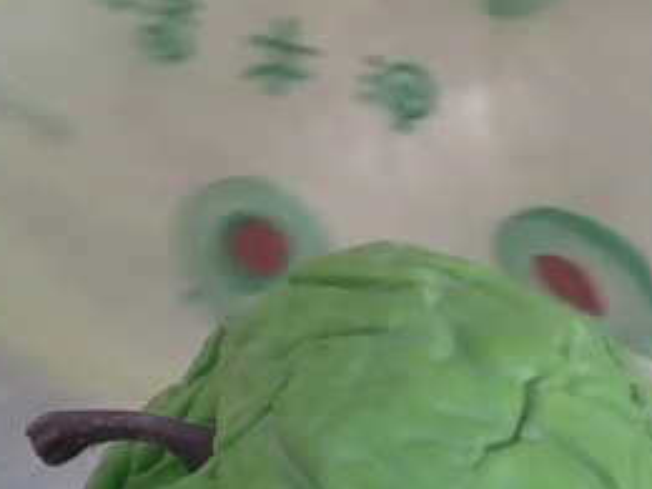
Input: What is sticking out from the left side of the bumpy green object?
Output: A dark purplish-brown stem
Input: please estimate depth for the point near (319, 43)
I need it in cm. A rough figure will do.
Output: Seen from the camera, the point near (319, 43) lies at a depth of 26 cm.
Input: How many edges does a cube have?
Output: 12 edges
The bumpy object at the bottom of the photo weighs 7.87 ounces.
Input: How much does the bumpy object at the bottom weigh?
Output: 7.87 ounces
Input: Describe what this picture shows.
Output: A bumpy, bright green object that looks like a fruit, with a dark curved stem, fills the lower part of the picture. Behind it is a blurry, pale surface printed with green marks and green rounded shapes with red centers.
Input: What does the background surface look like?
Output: It is a pale cream or beige surface with blurry green and red printed patterns.
